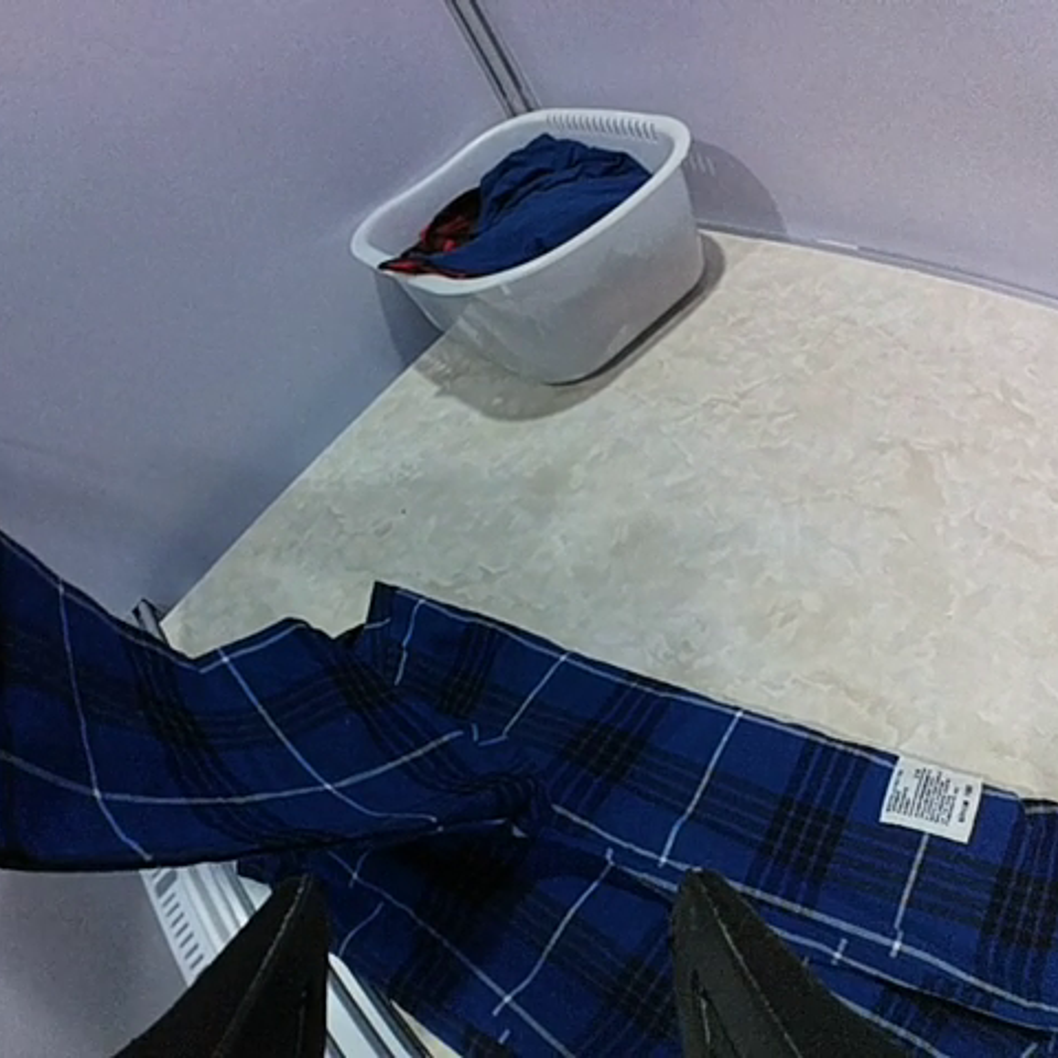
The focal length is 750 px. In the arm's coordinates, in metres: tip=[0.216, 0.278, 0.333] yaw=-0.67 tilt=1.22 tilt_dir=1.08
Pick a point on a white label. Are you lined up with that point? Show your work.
White label: at (931, 799)
Spot straight below the gripper: (785, 1014)
Offset right in the picture ~ 0.096 m
Offset up in the picture ~ 0.087 m
Picture right, in the arm's axes = (cos(yaw), sin(yaw)) = (cos(-0.67), sin(-0.67)) = (0.784, -0.621)
Picture up, in the arm's axes = (-sin(yaw), cos(yaw)) = (0.621, 0.784)
Move = offset right * picture right + offset up * picture up = 0.096 * (0.784, -0.621) + 0.087 * (0.621, 0.784) = (0.129, 0.009) m
Goal = tip + move = (0.216, 0.278) + (0.129, 0.009) = (0.345, 0.287) m
Length of the move = sqrt(0.129**2 + 0.009**2) = 0.129 m
Lined up (within 0.02 m)? 0.129 >= 0.02, so no
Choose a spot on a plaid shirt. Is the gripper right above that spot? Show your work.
Plaid shirt: at (499, 799)
Spot straight below the gripper: (785, 1014)
Offset right in the picture ~ -0.133 m
Offset up in the picture ~ 0.141 m
Picture right, in the arm's axes = (cos(yaw), sin(yaw)) = (cos(-0.67), sin(-0.67)) = (0.784, -0.621)
Picture up, in the arm's axes = (-sin(yaw), cos(yaw)) = (0.621, 0.784)
Move = offset right * picture right + offset up * picture up = -0.133 * (0.784, -0.621) + 0.141 * (0.621, 0.784) = (-0.017, 0.193) m
Goal = tip + move = (0.216, 0.278) + (-0.017, 0.193) = (0.199, 0.471) m
Length of the move = sqrt((-0.017)**2 + 0.193**2) = 0.194 m
Lined up (within 0.02 m)? 0.194 >= 0.02, so no
